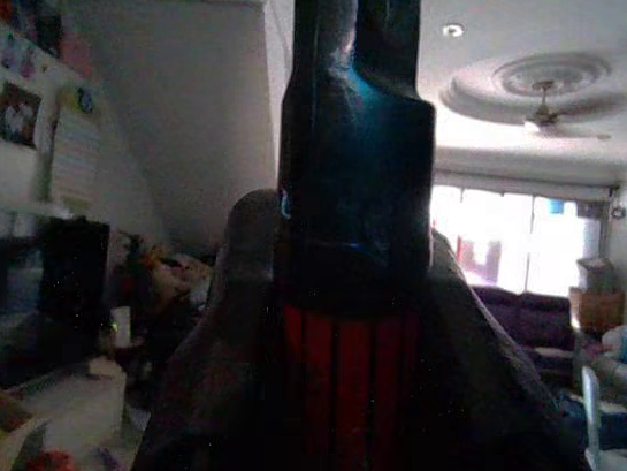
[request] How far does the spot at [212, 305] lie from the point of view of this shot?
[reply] 6.5 centimetres
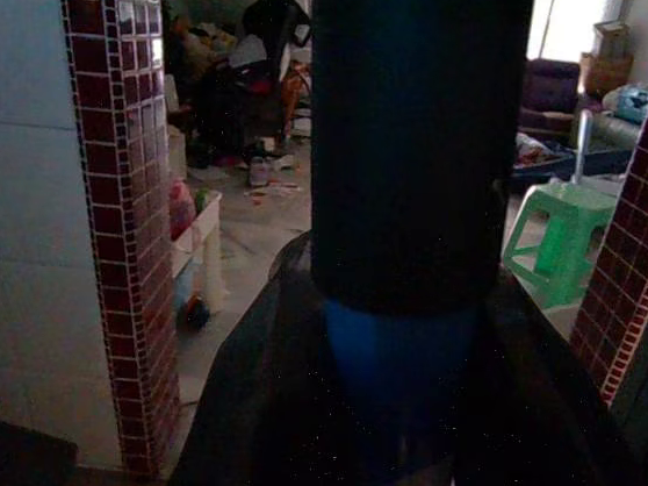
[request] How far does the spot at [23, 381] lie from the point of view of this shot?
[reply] 90.4 centimetres
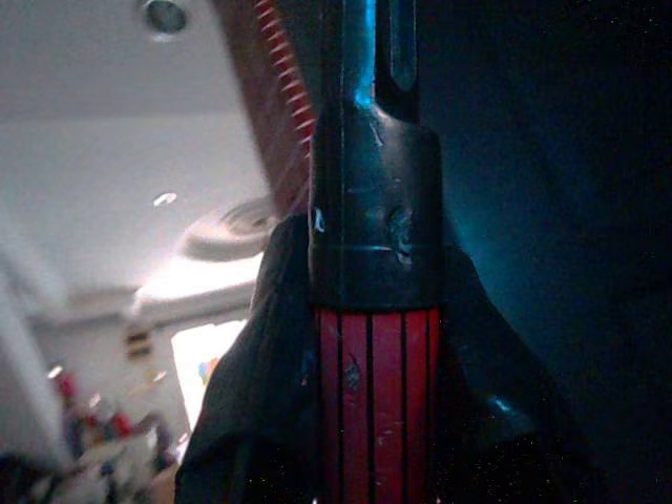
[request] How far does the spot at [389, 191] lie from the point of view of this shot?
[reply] 6.3 centimetres
